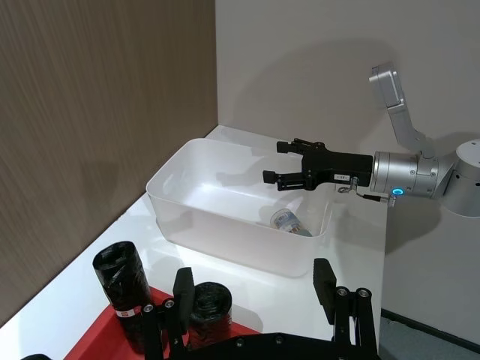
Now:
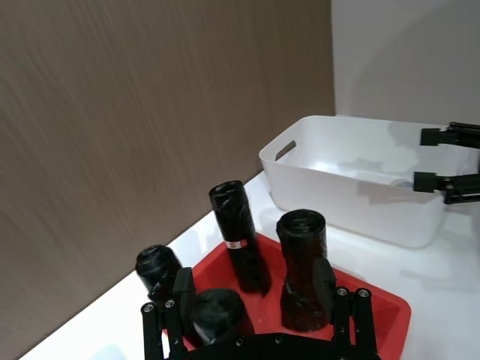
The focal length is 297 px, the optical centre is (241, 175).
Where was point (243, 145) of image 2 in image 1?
[123, 169]
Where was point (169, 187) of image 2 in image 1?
[28, 234]
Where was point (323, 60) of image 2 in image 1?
[207, 72]
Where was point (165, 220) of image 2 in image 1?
[24, 275]
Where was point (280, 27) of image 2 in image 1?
[164, 38]
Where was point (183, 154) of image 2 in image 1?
[47, 192]
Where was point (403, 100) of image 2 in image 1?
[278, 120]
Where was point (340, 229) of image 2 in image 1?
[231, 261]
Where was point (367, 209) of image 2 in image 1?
[257, 247]
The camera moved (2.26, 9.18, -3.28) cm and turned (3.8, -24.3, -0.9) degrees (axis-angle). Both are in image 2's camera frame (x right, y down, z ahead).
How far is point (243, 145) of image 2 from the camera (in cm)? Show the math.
Match in image 1: (123, 169)
Lens distortion: small
With the camera's turn undone = (123, 169) rotated by (-3.8, 24.3, 0.9) degrees = (255, 188)
Disparity in y = 188 − 145 = 43 px
Pixels from centre = 188 − 175 = 13 px
Depth = (focal length × move down − pixels from centre × move ahead) ÷ disparity = (297 × 9.18 − 13 × (-3.28)) ÷ 43 = (2726.46 − (-42.64)) ÷ 43 = 2769.1 ÷ 43 = 64.4 cm
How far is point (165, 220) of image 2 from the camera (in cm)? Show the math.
Match in image 1: (24, 275)
Lens distortion: small
With the camera's turn undone = (24, 275) rotated by (-3.8, 24.3, 0.9) degrees = (175, 275)
Disparity in y = 275 − 220 = 55 px
Pixels from centre = 275 − 175 = 100 px
Depth = (focal length × move down − pixels from centre × move ahead) ÷ disparity = (297 × 9.18 − 100 × (-3.28)) ÷ 55 = (2726.46 − (-328)) ÷ 55 = 3054.46 ÷ 55 = 55.5 cm
